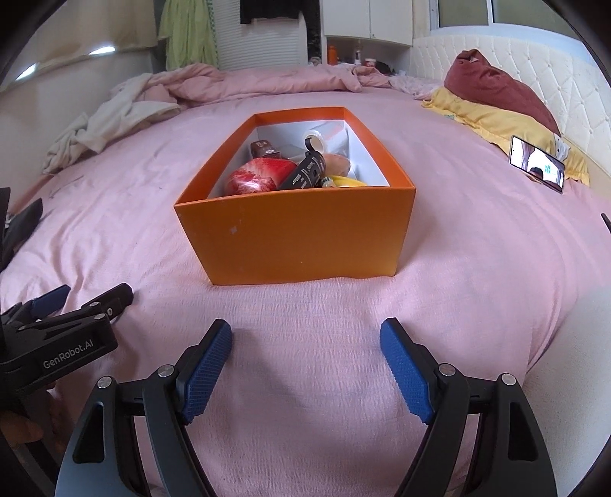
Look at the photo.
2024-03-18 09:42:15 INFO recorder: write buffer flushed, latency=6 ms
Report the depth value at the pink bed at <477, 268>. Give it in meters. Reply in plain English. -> Somewhere near 0.15 m.
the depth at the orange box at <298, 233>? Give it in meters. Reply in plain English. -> 0.12 m or so.
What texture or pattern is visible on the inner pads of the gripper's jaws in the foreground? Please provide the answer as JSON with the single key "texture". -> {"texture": "ridged"}
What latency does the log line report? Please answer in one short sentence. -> The reported latency is 6 ms.
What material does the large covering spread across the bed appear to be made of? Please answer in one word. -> Fabric
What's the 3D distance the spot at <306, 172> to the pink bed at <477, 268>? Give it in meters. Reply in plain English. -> I get 0.15 m.
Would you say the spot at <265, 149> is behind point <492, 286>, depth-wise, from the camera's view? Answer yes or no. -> Yes
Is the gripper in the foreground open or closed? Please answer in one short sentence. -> The gripper is open.
